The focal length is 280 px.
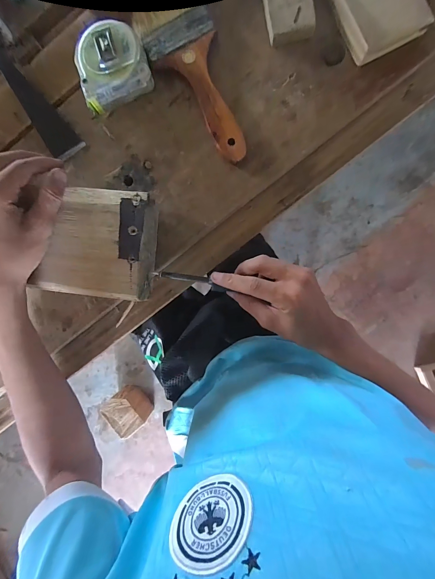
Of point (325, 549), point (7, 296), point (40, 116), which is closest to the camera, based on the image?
point (325, 549)

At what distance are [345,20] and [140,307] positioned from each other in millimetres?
345

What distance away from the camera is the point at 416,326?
3.207 feet

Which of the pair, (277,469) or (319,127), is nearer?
(277,469)

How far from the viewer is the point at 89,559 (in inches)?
7.66

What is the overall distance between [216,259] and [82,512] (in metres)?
0.252

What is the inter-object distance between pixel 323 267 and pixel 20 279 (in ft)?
3.292

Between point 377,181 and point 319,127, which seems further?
point 377,181

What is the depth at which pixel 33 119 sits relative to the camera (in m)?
0.286

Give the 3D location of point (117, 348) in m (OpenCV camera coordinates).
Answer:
(-0.402, 0.236, 1.119)

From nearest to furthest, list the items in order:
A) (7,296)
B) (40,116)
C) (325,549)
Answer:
(325,549) → (7,296) → (40,116)

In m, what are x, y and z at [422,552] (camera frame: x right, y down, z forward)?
(0.092, 0.118, 0.125)

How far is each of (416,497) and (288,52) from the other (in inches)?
14.68

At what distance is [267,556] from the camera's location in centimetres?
14.1

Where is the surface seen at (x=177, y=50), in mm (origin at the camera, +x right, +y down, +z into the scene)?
(-40, -235, 273)

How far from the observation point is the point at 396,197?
40.54 inches

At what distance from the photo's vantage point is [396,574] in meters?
0.121

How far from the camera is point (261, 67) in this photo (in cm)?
28.0

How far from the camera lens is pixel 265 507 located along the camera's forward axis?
16.2cm

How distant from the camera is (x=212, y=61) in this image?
0.910ft

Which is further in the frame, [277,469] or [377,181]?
[377,181]

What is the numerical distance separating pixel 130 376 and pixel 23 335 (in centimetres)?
99.4

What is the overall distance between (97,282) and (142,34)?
249mm
